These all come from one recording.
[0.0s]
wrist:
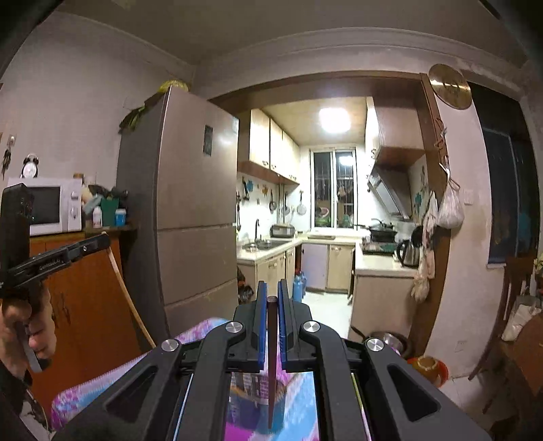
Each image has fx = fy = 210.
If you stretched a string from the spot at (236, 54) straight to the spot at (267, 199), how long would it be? 7.0 ft
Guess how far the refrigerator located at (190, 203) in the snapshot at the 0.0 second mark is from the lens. 3.1 ft
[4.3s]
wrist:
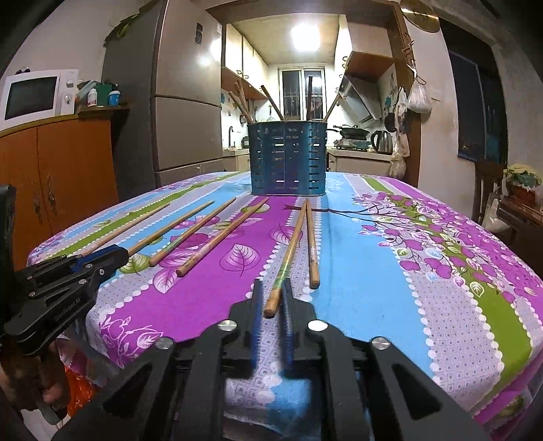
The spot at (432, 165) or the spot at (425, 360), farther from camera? the spot at (432, 165)
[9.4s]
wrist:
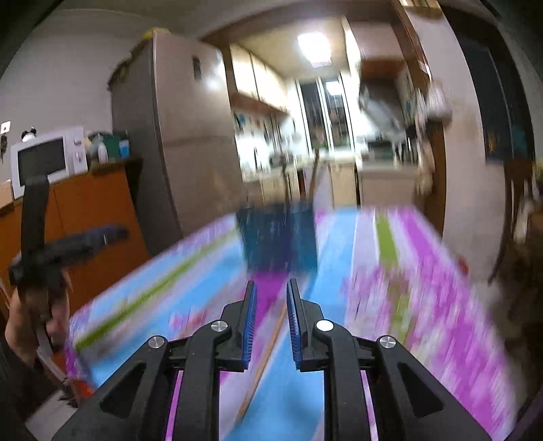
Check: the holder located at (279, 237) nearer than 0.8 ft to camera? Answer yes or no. no
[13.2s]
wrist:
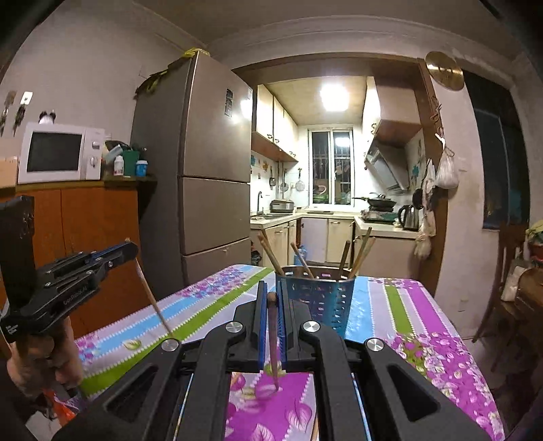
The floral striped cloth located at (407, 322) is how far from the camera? 1.3 ft
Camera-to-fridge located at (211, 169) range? 3.2 ft
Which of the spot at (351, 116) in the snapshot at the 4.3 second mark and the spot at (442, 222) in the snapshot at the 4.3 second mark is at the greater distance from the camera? the spot at (351, 116) in the snapshot at the 4.3 second mark
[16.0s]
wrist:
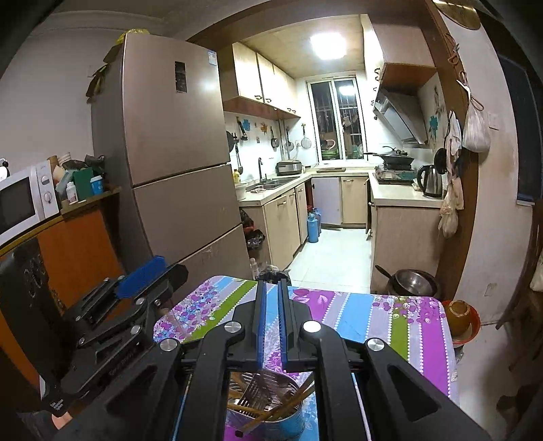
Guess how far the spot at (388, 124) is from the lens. 7.4 ft
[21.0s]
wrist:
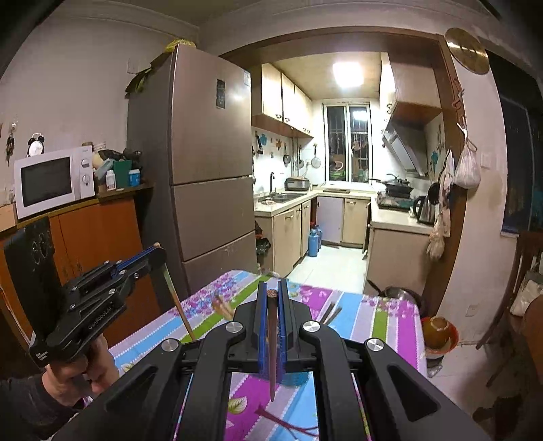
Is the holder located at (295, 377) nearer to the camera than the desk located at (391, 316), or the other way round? the holder
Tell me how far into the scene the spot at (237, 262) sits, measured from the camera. 4.0 ft
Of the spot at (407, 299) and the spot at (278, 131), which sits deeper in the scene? the spot at (278, 131)
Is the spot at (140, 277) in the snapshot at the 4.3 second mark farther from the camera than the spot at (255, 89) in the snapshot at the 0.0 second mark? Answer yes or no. no
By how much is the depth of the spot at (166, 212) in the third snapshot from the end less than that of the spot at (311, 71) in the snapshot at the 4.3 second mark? 6.0 ft
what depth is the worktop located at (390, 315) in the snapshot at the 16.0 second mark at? 1.4 ft
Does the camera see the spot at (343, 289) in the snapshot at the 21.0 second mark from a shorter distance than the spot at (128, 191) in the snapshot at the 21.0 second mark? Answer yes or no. no
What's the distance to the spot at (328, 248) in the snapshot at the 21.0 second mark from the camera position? 9.7 ft
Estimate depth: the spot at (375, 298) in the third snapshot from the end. 1.8 ft
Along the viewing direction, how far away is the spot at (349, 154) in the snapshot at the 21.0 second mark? 10.1 ft
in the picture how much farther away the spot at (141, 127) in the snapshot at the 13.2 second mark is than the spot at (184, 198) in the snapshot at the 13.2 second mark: 0.4 ft
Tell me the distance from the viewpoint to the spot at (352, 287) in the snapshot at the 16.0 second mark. 5.3 ft
